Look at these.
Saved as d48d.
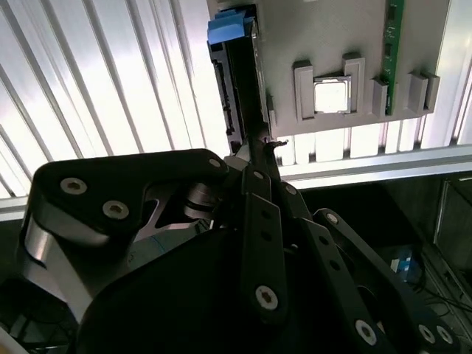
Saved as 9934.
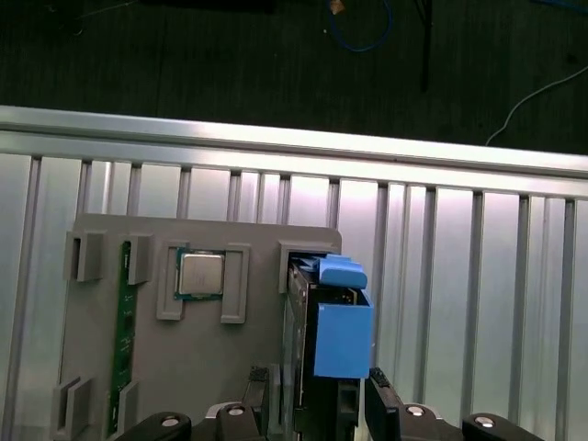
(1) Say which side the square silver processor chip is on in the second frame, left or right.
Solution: left
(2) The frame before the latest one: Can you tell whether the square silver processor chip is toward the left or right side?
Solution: right
